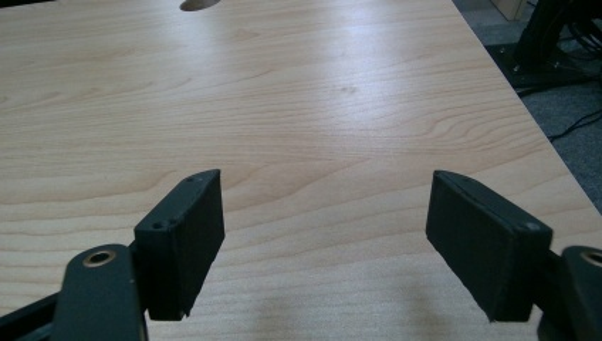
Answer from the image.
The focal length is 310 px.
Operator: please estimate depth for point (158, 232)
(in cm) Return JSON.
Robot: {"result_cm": 6.6}
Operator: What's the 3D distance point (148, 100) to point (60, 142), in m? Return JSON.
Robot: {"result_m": 0.064}
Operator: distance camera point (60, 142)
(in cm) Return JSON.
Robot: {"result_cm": 20.9}
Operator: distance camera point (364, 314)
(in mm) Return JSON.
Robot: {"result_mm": 114}
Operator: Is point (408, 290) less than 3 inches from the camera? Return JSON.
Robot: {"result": false}
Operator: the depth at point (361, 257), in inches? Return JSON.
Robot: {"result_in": 5.0}
